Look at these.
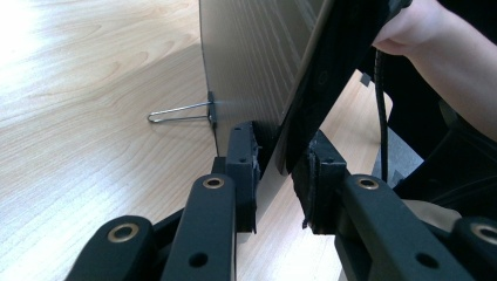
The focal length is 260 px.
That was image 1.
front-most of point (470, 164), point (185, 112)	point (185, 112)
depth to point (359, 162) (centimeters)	39.4
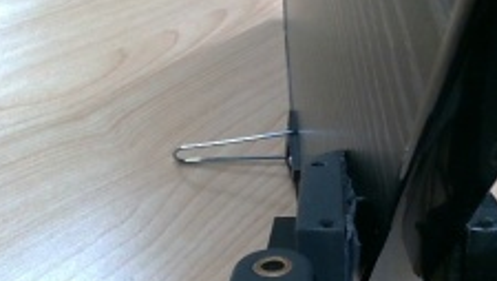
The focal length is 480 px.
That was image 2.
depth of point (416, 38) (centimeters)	6.6
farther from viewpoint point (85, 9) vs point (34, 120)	point (85, 9)
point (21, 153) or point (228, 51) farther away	point (228, 51)
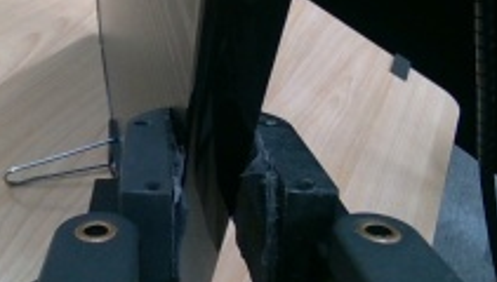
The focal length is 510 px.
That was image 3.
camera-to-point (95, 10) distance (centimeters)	43.6
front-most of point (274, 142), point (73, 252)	point (73, 252)
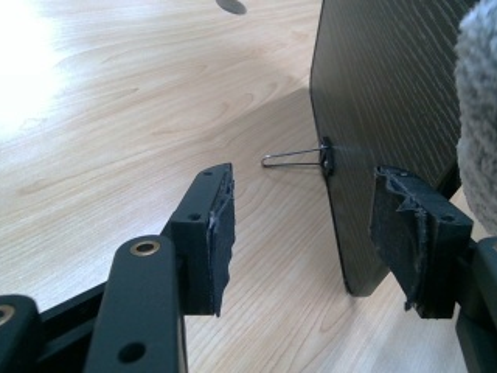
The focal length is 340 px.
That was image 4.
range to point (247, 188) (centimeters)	32.0
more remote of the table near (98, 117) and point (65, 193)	table near (98, 117)
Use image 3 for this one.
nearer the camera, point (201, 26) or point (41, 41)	point (201, 26)
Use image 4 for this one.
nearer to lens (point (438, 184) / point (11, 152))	point (438, 184)
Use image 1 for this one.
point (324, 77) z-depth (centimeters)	6.2
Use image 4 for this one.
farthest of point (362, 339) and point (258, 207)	point (258, 207)
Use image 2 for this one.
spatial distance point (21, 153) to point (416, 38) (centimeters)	25.3
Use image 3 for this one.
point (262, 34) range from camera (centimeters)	7.8
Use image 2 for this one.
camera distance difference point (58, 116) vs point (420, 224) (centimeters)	22.1
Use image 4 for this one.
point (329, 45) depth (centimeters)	35.4
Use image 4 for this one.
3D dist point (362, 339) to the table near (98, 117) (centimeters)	29.9
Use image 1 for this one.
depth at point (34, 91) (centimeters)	24.4
